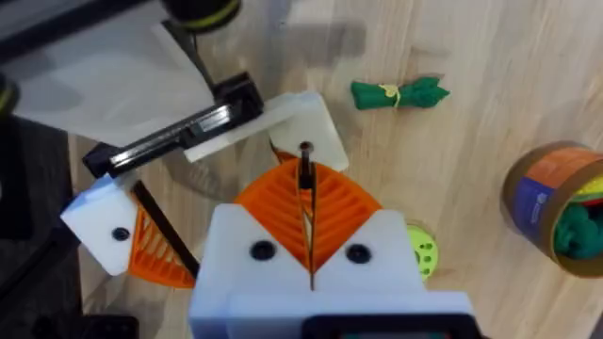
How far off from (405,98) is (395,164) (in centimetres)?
8.7

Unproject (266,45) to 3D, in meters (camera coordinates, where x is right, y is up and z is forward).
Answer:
(-0.041, 0.125, 0.361)

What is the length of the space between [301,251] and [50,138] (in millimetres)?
1448

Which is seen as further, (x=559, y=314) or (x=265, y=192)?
(x=559, y=314)

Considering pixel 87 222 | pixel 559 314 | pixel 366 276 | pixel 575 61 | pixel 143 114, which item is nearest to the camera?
pixel 366 276

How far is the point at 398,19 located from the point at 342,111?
0.113 m

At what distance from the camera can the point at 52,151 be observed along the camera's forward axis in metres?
1.268

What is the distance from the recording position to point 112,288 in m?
0.444

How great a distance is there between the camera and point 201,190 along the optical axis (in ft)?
1.343

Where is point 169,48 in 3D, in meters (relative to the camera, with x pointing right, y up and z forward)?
(-0.052, 0.044, 0.131)

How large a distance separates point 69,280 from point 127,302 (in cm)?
134.2

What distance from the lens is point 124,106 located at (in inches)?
5.74

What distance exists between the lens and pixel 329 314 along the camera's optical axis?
0.327ft

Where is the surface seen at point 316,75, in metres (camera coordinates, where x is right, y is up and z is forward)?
(0.011, 0.097, 0.376)

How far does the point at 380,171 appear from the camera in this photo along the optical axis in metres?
0.423

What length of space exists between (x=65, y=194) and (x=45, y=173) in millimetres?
103

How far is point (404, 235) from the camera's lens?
0.149 metres

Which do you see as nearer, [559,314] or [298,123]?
[298,123]

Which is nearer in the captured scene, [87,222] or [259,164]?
[87,222]

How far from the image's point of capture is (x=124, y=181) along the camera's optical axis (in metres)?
0.215

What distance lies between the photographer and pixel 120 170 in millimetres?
195

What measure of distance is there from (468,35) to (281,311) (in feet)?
1.249

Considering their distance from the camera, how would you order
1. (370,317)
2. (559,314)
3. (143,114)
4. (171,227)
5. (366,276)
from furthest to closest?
(559,314)
(171,227)
(143,114)
(366,276)
(370,317)
